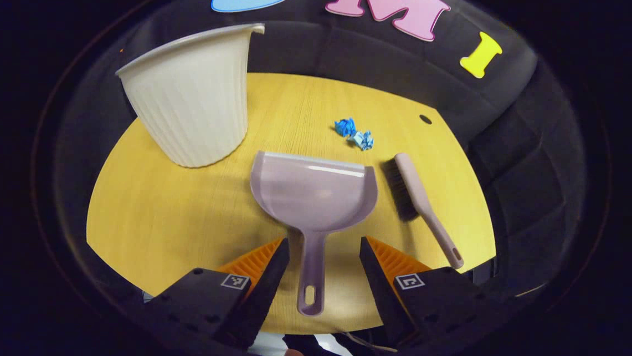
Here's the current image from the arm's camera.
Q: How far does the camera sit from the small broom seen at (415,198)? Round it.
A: 23 cm
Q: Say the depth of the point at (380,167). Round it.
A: 31 cm
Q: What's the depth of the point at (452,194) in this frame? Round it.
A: 31 cm
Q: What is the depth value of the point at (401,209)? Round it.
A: 27 cm
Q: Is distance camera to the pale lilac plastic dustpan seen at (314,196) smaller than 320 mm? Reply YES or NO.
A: YES
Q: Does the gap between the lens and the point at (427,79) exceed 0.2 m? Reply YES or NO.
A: YES
